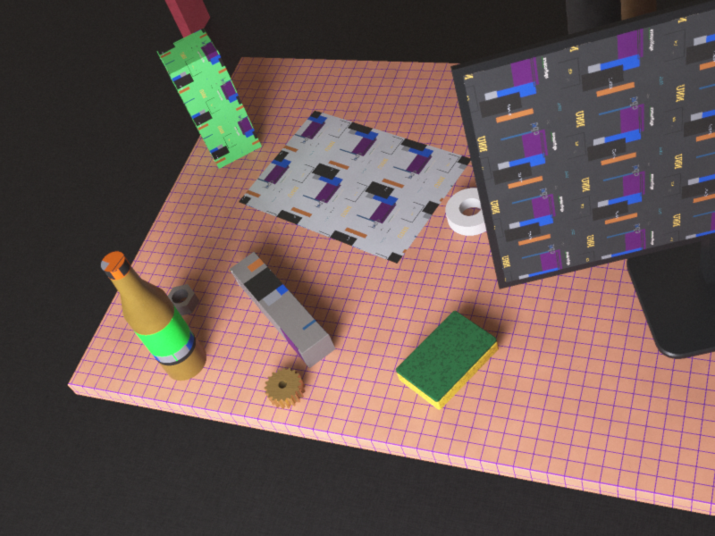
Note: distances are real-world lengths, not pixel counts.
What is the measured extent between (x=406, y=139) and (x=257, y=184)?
0.788 feet

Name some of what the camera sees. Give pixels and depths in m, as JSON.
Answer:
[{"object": "bottle", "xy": [155, 320], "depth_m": 1.194}]

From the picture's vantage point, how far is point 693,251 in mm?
1213

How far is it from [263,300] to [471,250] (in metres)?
0.292

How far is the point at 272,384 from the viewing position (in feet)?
4.054

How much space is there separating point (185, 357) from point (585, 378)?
51.5 centimetres

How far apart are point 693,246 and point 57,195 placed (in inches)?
70.70

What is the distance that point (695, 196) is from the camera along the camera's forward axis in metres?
1.033

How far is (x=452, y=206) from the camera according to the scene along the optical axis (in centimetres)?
134.2

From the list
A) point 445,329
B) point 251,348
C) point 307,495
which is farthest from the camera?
point 307,495

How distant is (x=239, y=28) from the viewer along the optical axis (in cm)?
277.2

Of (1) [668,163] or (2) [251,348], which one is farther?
(2) [251,348]

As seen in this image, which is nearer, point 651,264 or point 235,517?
point 651,264

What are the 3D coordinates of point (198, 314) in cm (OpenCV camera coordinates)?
(-22.5, 6.7, 136.1)

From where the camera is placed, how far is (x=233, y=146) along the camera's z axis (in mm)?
1514

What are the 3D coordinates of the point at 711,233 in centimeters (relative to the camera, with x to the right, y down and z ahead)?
(40.3, -3.9, 108.8)

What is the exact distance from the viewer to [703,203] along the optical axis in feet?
3.426

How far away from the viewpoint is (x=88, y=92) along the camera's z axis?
9.068ft
